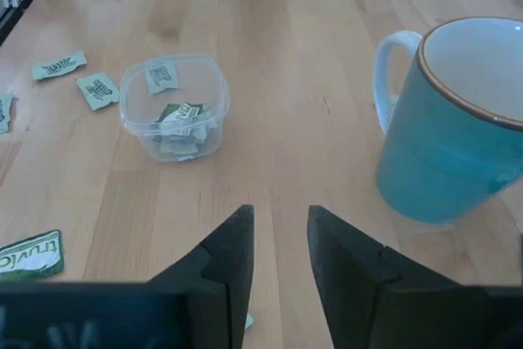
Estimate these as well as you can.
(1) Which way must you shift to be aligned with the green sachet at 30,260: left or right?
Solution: Left.
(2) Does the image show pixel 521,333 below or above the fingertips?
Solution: Below.
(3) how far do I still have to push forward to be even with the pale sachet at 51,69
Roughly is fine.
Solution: 29 cm.
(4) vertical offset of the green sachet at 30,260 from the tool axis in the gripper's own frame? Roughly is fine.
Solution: 8 cm down.
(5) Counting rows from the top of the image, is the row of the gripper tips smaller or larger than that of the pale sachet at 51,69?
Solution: Larger.
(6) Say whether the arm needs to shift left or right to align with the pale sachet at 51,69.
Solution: Left.
